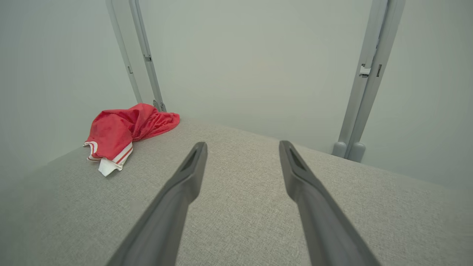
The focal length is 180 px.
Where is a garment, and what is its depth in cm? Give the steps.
Location: (122, 126)
Edges: (88, 159), (154, 106)
Span in pixels = √((154 - 88)² + (159 - 106)²) = 85 px
Physical span ≈ 19.0 cm
Depth = focal length · physical span / span in pixels = 180 · 19.0 / 85 = 40.2 cm
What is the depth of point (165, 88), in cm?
99.9
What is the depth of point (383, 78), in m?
0.501
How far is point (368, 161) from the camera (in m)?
0.620
